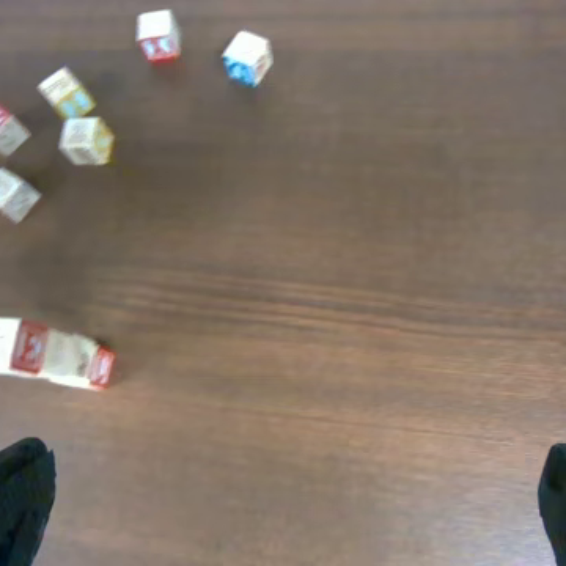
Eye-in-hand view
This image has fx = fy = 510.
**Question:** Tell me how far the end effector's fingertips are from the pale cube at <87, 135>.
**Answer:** 42.5 centimeters

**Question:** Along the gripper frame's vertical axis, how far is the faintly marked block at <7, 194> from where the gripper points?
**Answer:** Down 4.1 centimeters

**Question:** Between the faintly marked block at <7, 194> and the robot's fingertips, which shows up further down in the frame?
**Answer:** The robot's fingertips

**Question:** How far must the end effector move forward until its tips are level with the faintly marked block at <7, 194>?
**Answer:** 35.3 centimeters

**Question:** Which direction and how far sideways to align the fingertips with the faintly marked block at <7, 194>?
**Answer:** Left 24.9 centimeters

